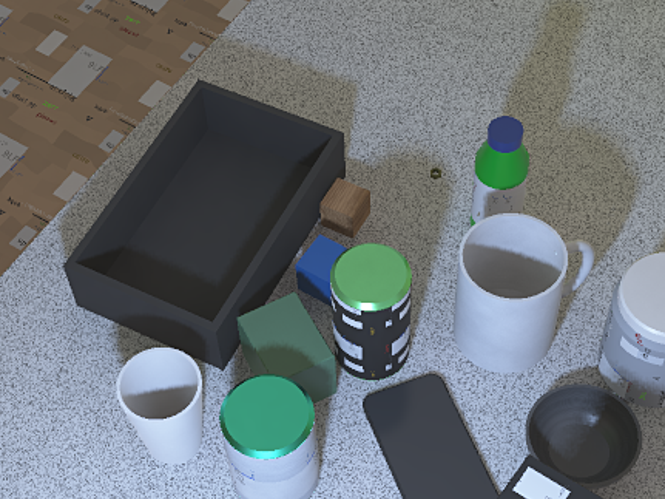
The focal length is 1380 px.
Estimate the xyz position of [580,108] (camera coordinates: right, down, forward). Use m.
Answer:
(0.242, -0.137, 1.362)

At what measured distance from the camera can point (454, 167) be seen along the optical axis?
132.7cm

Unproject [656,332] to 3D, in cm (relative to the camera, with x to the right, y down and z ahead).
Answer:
(25.1, 6.5, 108.3)

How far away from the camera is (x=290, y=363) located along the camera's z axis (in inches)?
44.68

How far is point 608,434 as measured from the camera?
1.15 m

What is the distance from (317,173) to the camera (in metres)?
1.25

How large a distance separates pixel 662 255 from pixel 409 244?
24.8 centimetres

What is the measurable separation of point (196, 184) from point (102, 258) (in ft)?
0.42

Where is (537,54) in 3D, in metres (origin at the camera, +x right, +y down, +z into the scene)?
(0.206, -0.195, 1.404)

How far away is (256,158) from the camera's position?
4.389 feet

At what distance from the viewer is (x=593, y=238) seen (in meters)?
1.27

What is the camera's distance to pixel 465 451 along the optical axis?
1147mm

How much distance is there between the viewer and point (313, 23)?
56.71 inches

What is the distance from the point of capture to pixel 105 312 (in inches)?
48.53
